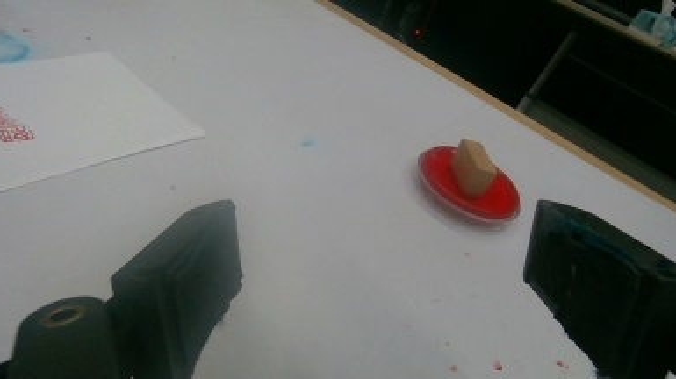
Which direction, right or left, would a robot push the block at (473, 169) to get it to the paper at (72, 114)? left
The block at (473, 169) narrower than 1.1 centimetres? No
